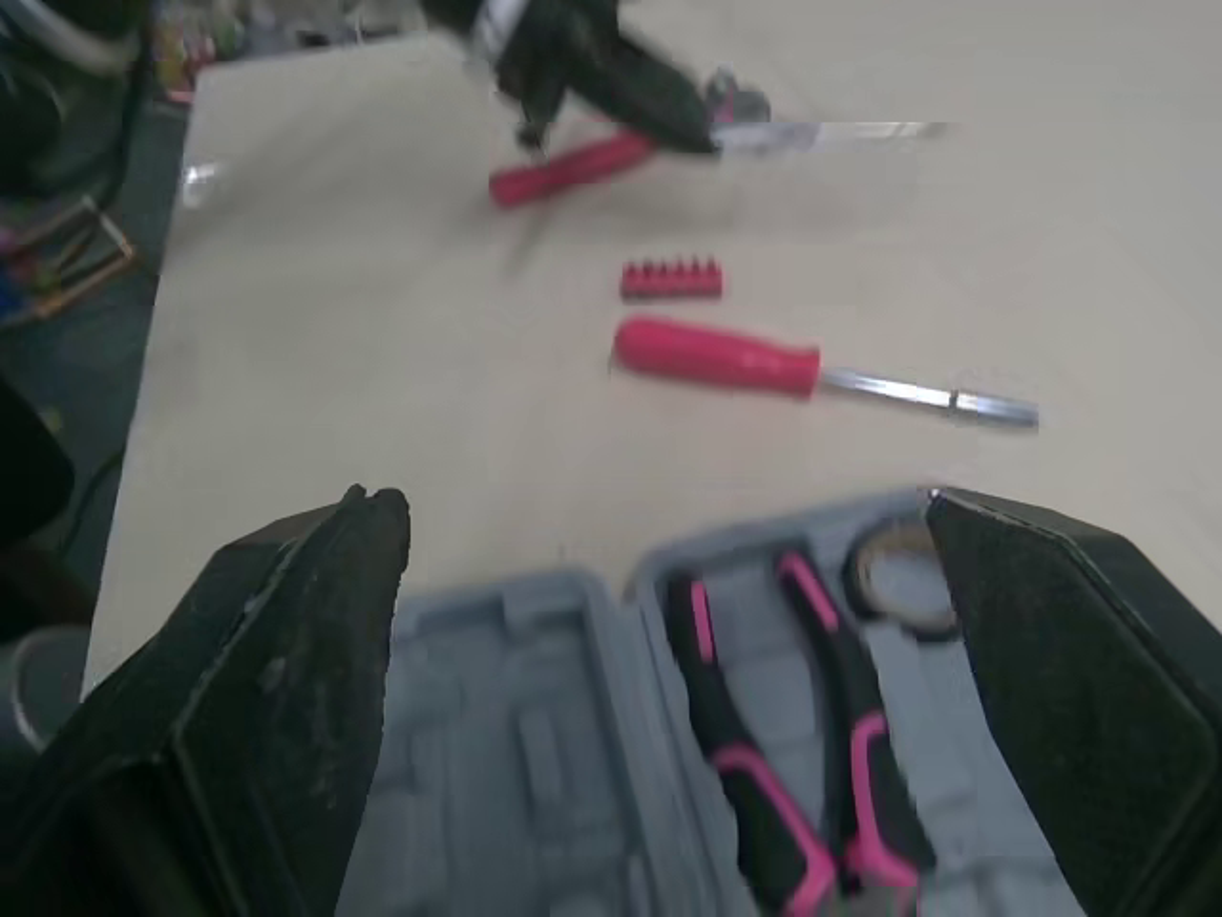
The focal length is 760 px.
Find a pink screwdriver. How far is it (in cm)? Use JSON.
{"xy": [707, 354], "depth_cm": 31.1}
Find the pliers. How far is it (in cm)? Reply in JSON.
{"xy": [799, 870], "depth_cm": 18.8}
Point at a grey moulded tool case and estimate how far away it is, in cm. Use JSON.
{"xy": [545, 784], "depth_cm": 20.9}
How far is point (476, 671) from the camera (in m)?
0.233
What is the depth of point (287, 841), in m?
0.062
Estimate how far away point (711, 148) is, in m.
0.336
